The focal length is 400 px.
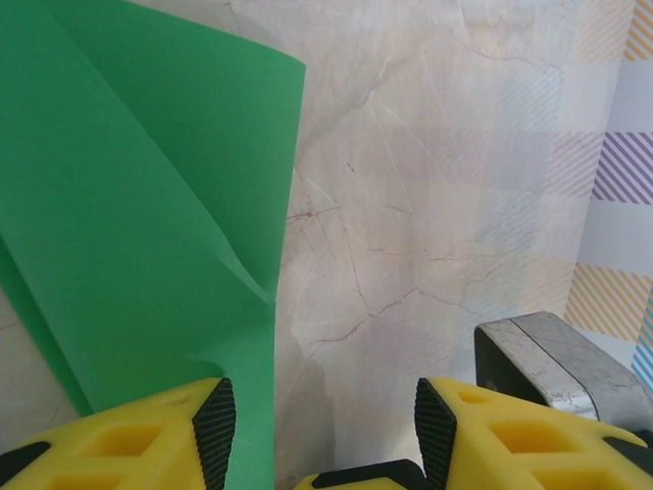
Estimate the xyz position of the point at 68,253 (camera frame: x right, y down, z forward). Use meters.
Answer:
(-0.048, 0.001, 0.075)

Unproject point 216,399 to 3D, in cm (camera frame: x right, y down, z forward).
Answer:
(-2.1, 3.1, 8.1)

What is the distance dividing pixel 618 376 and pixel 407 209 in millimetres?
92

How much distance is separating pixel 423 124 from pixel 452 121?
26 millimetres

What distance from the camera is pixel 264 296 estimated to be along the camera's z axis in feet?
0.376

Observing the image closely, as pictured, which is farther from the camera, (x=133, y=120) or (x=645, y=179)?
(x=645, y=179)

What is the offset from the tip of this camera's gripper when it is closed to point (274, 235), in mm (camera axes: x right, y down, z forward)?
(-14, -38, 20)

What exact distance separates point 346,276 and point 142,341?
7.3 centimetres

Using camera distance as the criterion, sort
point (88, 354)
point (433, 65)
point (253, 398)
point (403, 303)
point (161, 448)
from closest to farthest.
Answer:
point (161, 448), point (88, 354), point (253, 398), point (433, 65), point (403, 303)

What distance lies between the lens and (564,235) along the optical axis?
1.331 feet

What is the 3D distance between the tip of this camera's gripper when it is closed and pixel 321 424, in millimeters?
66

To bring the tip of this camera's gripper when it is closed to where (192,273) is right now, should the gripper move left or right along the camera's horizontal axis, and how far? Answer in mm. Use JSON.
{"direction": "left", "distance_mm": 31}

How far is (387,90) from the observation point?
0.138m

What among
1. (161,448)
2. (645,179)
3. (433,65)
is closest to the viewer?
(161,448)

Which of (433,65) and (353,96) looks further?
(433,65)

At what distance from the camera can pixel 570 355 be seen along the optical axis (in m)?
0.102

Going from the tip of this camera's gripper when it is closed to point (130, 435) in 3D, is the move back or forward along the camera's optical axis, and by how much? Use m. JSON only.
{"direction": "back", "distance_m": 0.022}

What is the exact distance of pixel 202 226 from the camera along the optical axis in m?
0.095

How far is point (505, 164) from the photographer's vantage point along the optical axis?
240 mm

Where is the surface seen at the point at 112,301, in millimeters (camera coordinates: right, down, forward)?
(-44, 12, 83)

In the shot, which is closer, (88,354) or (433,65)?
(88,354)

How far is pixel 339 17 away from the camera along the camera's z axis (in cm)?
11.5

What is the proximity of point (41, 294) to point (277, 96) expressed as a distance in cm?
6.9

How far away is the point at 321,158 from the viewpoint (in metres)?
0.122

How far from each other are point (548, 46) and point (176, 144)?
0.268m

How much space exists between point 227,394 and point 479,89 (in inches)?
7.06

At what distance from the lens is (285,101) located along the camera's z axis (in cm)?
10.6
